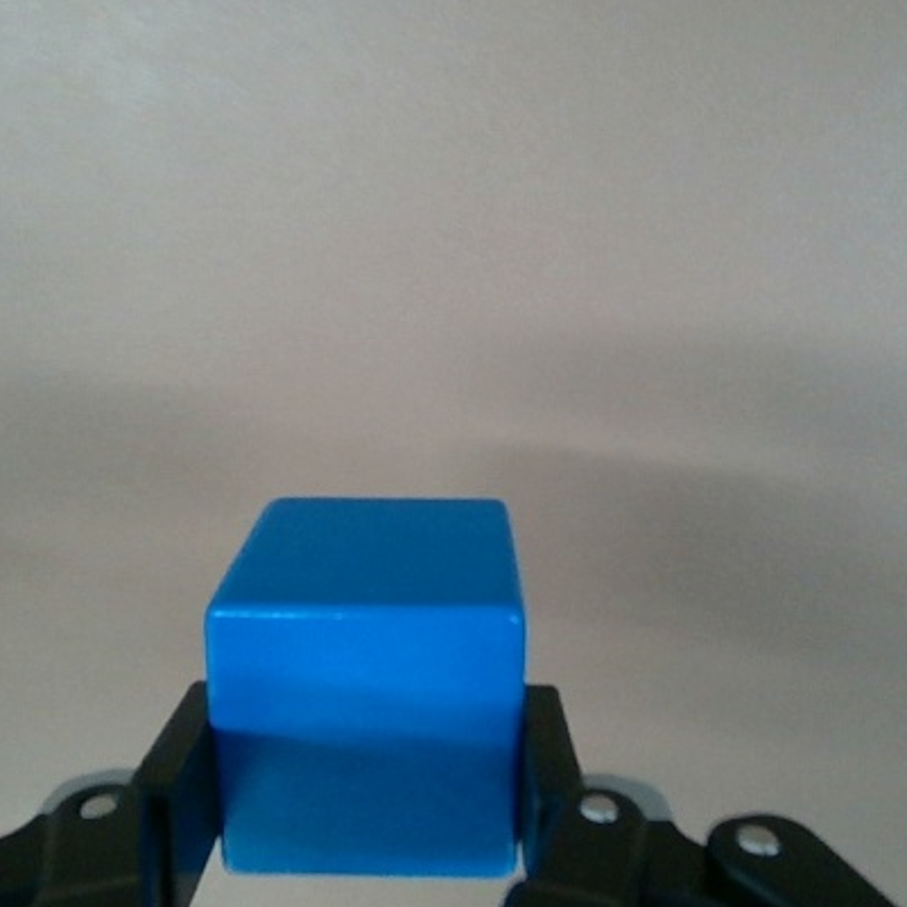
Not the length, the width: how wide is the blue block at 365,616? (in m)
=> 0.046 m
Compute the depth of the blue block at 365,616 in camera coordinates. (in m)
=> 0.127 m
